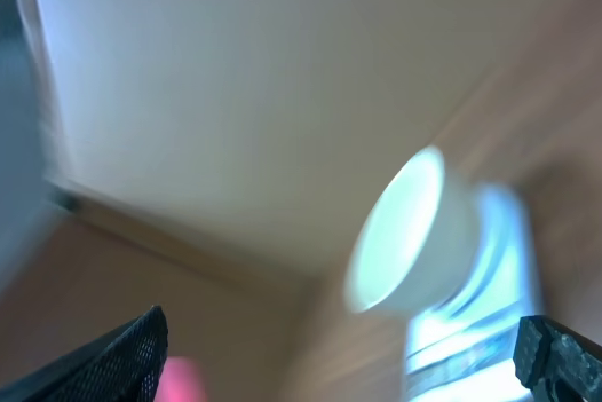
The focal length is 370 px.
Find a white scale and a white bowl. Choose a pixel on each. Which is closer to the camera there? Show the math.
White scale: at (461, 333), depth ≈ 32.9 cm
White bowl: at (411, 263), depth ≈ 29.3 cm
Depths: 29.3 < 32.9
Closer to the camera: white bowl
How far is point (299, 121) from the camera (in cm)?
72.6
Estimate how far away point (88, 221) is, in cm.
99.1
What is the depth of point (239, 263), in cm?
108.8
